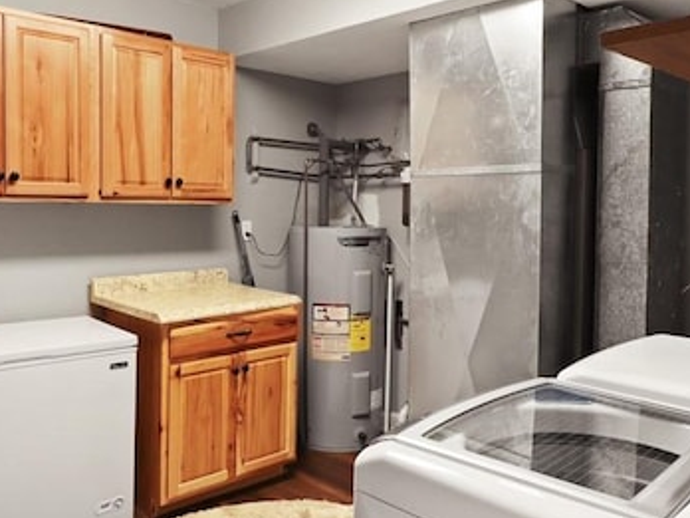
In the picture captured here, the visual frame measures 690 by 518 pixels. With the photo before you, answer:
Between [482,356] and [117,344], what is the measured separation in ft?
5.13

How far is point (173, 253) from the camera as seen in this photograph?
3.54m

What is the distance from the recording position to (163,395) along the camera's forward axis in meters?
2.81

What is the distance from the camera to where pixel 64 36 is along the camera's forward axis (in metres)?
2.71

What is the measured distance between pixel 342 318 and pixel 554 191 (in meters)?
1.48

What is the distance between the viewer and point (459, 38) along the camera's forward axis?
2832 millimetres

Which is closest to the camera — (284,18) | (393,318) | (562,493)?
(562,493)

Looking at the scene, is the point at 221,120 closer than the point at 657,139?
No

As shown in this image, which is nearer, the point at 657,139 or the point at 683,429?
the point at 683,429

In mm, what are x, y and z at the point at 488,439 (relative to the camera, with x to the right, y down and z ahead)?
(241, 306, 1129)

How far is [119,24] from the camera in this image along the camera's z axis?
3.22 m

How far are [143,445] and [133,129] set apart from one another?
4.84 feet

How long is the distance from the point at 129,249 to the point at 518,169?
6.49 ft

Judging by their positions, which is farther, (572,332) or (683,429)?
(572,332)

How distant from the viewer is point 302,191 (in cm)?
417

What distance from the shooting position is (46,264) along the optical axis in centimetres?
304

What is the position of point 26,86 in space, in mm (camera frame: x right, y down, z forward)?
(-1335, -724, 2605)

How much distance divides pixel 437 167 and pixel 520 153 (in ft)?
1.31

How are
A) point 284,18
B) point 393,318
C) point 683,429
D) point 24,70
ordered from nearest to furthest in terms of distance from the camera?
1. point 683,429
2. point 24,70
3. point 284,18
4. point 393,318

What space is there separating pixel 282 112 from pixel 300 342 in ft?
4.69

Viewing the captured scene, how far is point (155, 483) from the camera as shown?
2843 mm

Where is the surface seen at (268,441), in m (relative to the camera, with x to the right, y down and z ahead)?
(-0.39, 0.92, 3.25)

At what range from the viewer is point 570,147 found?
109 inches
